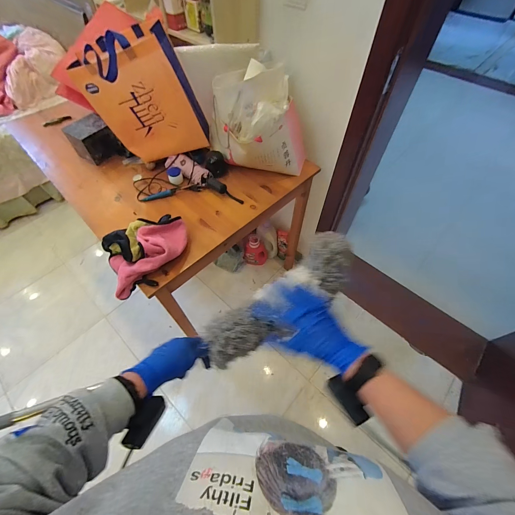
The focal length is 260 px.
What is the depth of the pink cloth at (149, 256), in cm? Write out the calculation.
Edges: (110, 267), (187, 232)
Real span ≈ 23.8 cm
Span in pixels = √((187 - 110)² + (267 - 232)²) = 85 px
Distance from the camera = focal length × real span / span in pixels = 260 × 23.8 / 85 = 72.8 cm
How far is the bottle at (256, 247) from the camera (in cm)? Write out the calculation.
Edges: (256, 233), (256, 265)
Real span ≈ 18.9 cm
Span in pixels = 265 - 233 = 32 px
Distance from the camera = focal length × real span / span in pixels = 260 × 18.9 / 32 = 153.6 cm
